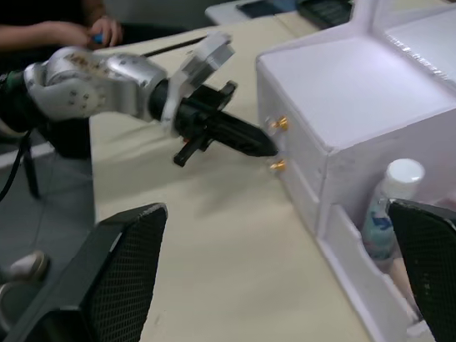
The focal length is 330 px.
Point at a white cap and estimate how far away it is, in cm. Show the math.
Pixel: (405, 173)
Edge pixels: (385, 173), (418, 184)
Span in pixels = √((418 - 385)² + (184 - 173)²) = 35 px
True span ≈ 2.1 cm
Depth = focal length · true span / span in pixels = 330 · 2.1 / 35 = 19.8 cm
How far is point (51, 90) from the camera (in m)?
0.30
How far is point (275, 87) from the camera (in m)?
0.29
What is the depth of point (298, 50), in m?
0.32
